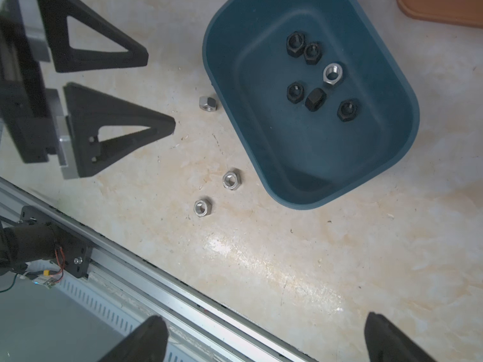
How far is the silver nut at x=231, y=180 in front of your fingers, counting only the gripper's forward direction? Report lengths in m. 0.235
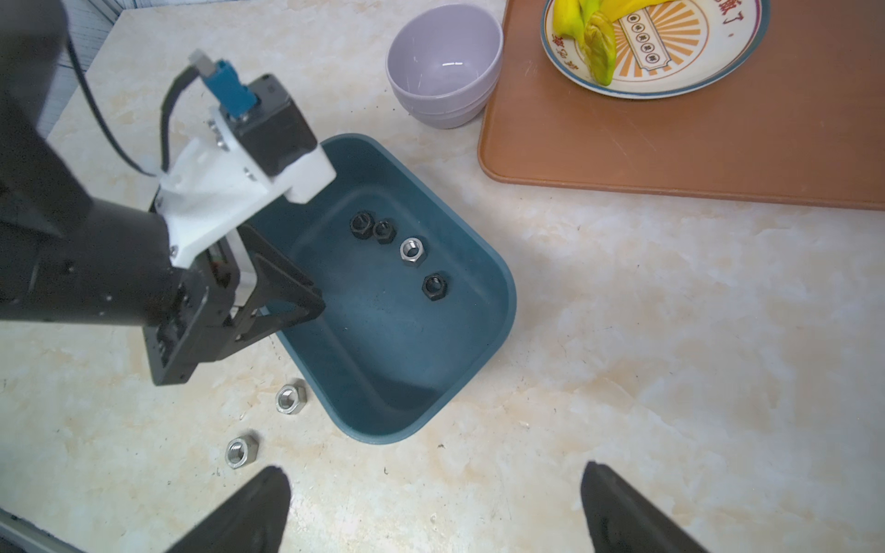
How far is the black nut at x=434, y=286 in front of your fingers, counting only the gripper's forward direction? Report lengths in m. 0.201
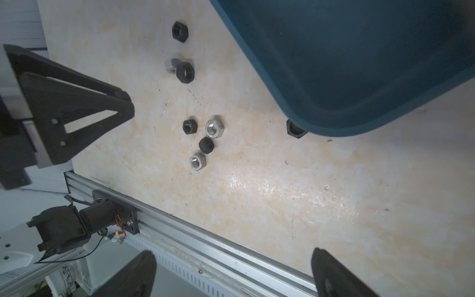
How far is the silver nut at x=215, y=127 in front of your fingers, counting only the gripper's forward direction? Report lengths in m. 0.175
